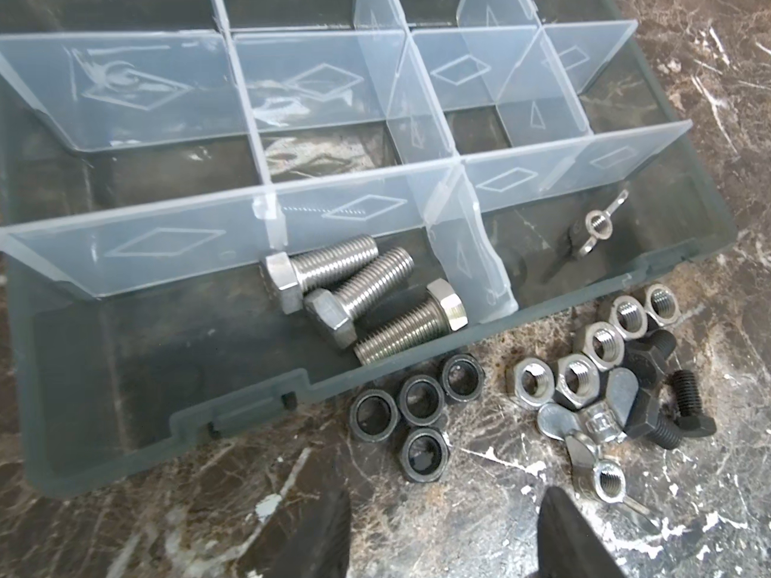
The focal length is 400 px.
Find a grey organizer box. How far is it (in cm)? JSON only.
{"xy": [135, 280], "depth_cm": 15.6}
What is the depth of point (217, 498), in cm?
15.5
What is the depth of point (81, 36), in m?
0.14
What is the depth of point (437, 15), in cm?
25.8
